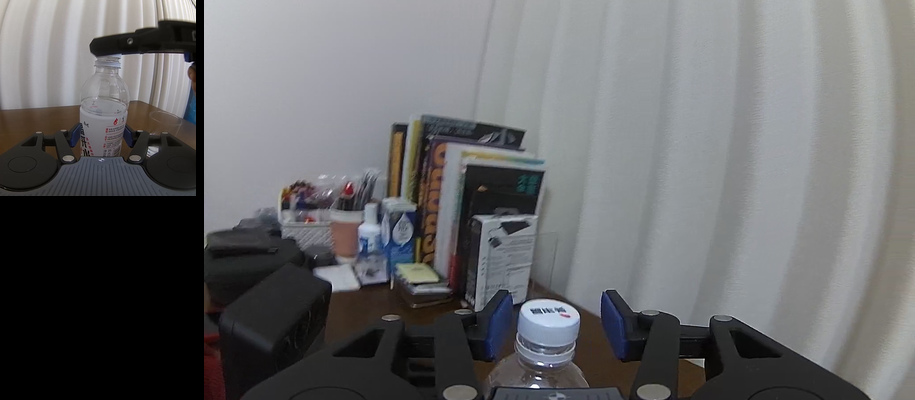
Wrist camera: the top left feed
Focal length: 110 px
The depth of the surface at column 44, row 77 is 16.9 in.
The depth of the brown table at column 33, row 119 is 12.6 in.
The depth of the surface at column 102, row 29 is 18.7 in.
